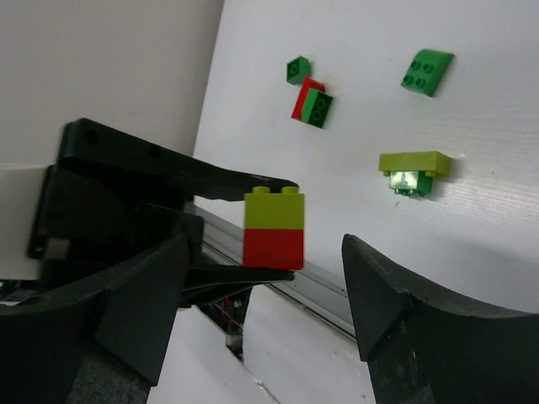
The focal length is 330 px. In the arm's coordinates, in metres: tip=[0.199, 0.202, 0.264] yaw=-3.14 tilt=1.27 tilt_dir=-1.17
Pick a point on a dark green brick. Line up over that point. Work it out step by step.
Dark green brick: at (298, 69)
Spot straight below the gripper: (482, 255)
Offset right in the image ≈ -0.212 m
Offset up in the image ≈ 0.285 m
Image right, in the arm's axes = (cos(yaw), sin(yaw)) = (cos(-3.14), sin(-3.14)) = (-1.000, -0.002)
Image up, in the arm's axes = (-sin(yaw), cos(yaw)) = (0.002, -1.000)
Move = offset right × image right + offset up × image up = -0.212 × (-1.000, -0.002) + 0.285 × (0.002, -1.000) = (0.213, -0.285) m
Target = tip + move = (0.199, 0.202) + (0.213, -0.285) = (0.412, -0.083) m
Length of the move = √(0.213² + (-0.285)²) = 0.356 m
Lined up before moving (within 0.02 m)? 0.356 ≥ 0.02, so no
